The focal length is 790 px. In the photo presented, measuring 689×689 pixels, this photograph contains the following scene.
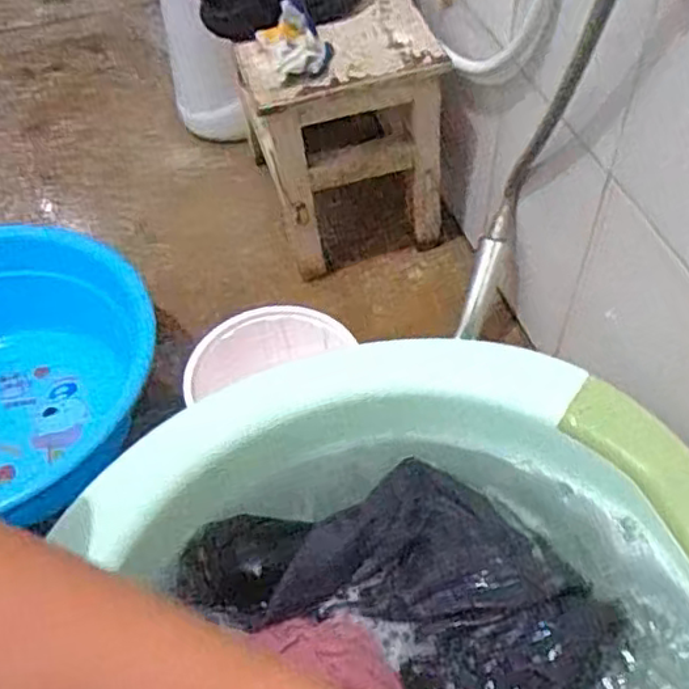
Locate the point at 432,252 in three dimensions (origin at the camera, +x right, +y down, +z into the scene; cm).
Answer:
(11.5, -12.0, 101.1)

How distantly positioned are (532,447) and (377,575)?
0.536 ft

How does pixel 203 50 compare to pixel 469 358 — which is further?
pixel 203 50

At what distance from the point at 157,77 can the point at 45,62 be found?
0.220 meters

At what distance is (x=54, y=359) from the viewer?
3.221 feet

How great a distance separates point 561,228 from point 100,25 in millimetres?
1018

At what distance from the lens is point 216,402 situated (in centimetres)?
63.5

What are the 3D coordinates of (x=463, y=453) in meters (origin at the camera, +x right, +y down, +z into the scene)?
(0.098, 0.090, 0.645)

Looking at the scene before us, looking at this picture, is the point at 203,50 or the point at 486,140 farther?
the point at 203,50

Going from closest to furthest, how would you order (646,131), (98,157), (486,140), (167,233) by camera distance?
(646,131) → (486,140) → (167,233) → (98,157)

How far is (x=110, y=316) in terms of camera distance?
94.6cm

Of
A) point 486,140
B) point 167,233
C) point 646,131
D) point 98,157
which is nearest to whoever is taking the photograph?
point 646,131

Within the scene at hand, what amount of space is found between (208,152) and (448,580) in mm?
823

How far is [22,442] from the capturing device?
887mm

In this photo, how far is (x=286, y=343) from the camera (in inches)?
33.05

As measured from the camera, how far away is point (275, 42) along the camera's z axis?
81.6cm

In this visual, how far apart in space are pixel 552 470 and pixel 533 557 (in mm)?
91

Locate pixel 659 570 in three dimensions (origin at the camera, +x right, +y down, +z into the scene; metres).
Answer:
(0.229, 0.164, 0.563)

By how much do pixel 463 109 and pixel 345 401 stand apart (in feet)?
1.347

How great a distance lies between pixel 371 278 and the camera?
3.283 ft

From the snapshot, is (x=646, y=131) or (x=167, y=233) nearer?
(x=646, y=131)

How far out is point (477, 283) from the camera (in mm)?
876

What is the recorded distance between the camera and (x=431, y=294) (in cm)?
99.6
